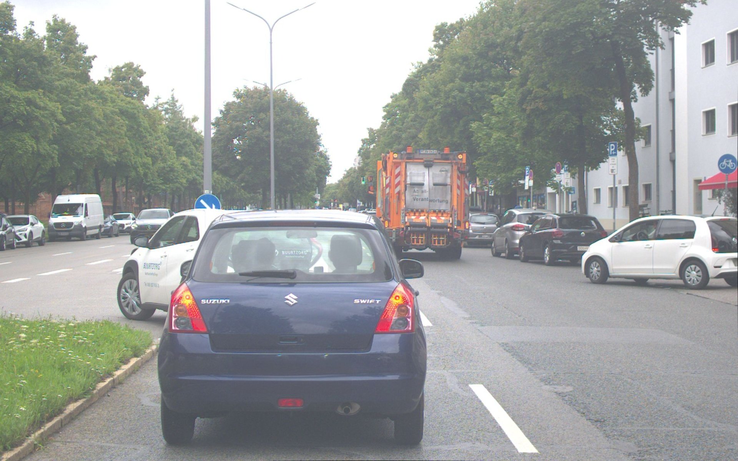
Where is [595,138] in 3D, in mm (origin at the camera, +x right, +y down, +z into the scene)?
(7553, -2874, 43539)

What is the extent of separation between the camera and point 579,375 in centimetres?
1226

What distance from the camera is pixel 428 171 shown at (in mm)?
37981

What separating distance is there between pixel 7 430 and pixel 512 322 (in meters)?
11.0

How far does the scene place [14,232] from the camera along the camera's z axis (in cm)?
5492

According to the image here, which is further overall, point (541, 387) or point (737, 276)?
point (737, 276)

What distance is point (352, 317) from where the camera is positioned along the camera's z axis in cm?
789

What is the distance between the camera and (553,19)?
36.0 m

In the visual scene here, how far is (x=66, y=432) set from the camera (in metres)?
8.70

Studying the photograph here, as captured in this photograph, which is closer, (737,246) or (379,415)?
(379,415)

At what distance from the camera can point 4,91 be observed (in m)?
55.5

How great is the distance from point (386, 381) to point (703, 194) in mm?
52644

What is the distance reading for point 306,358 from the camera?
311 inches

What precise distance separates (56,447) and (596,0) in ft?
97.4

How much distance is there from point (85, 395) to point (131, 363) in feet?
7.16

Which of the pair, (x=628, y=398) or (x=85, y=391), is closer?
(x=85, y=391)

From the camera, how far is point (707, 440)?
883 cm

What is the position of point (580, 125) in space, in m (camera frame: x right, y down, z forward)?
(6.87, -3.19, 42.13)

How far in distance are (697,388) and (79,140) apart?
65.0m

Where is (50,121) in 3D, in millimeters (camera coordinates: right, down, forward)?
(-14205, -4640, 59157)

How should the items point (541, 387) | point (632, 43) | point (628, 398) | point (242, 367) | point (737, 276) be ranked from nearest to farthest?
point (242, 367) < point (628, 398) < point (541, 387) < point (737, 276) < point (632, 43)

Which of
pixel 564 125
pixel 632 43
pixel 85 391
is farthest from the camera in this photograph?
pixel 564 125

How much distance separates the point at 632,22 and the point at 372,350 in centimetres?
2884
